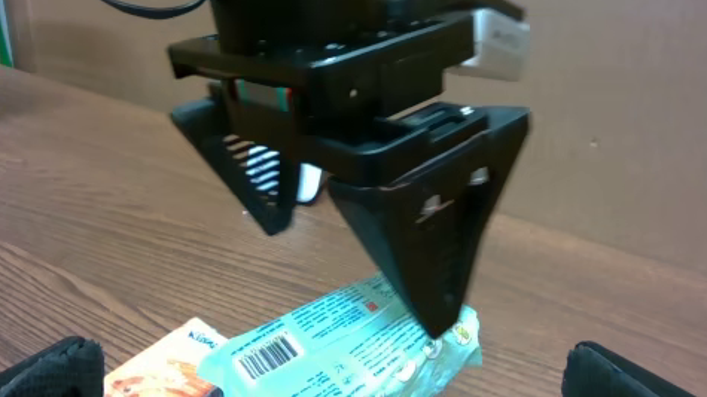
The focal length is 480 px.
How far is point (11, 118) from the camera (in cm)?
68.6
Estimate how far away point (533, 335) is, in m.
0.40
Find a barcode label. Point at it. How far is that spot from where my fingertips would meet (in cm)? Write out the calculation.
Where the fingertips would meet: at (333, 364), depth: about 9.5 cm
Barcode label: at (265, 359), depth: about 19.1 cm
Ahead = object depth - fingertip depth = 19.1 - 9.5 = 9.6 cm
Right of the fingertips: about -2.7 cm
Down from the fingertips: about 3.3 cm
Total distance = sqrt(ahead^2 + right^2 + down^2) = sqrt(9.6^2 + (-2.7)^2 + 3.3^2) = 10.5 cm
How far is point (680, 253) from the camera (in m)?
0.54
